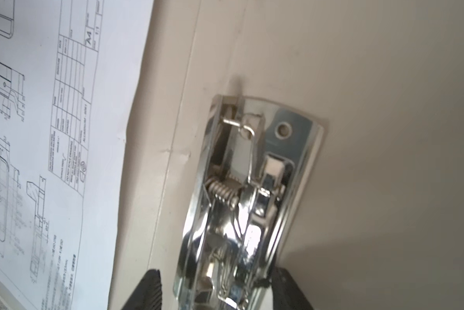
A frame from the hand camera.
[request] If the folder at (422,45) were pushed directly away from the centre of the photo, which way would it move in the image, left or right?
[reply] Right.
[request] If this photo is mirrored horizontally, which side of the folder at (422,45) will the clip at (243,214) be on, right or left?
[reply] Right.
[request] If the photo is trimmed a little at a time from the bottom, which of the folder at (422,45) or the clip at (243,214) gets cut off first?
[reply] The clip.
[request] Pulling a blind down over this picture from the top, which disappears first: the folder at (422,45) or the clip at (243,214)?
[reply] The folder.
